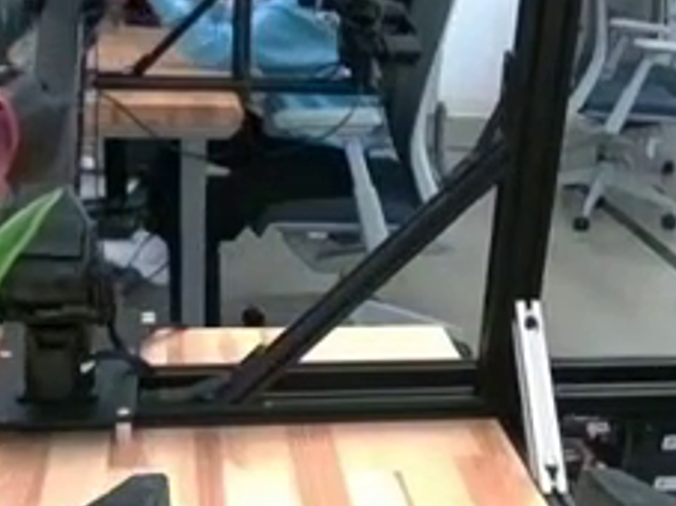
For this image, determine the depth of pixel <338, 81>. 2.159 meters
Which is the far one, pixel <177, 28> or pixel <25, 302>? Pixel <177, 28>
Pick the farther one: pixel <314, 144> or pixel <212, 349>. Pixel <314, 144>
Please estimate how far pixel <314, 144> lies from pixel <25, 302>. 1.530 meters
What's the range from the camera to pixel <49, 442>? 0.733 meters
